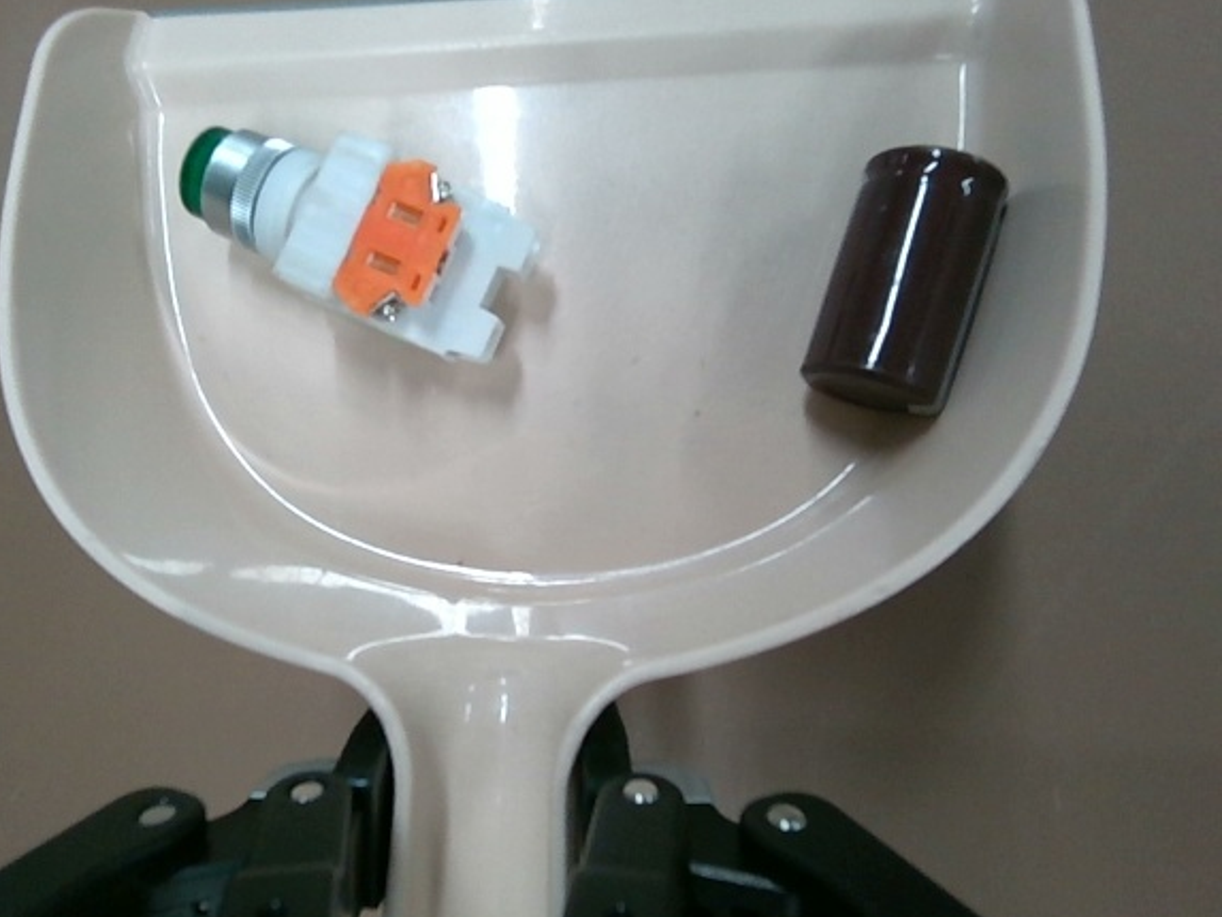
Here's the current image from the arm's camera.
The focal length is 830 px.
Query: If I poke the left side of the connector located at <361, 229>, as seen in the image, does it move closer to the black capacitor located at <903, 297>?
Result: yes
Query: Does the left side of the frame lie nearer to the connector located at <361, 229> than the right side does?
Result: yes
Query: To centre the black capacitor located at <903, 297>, which direction would be productive to pan, right or left?
Result: right
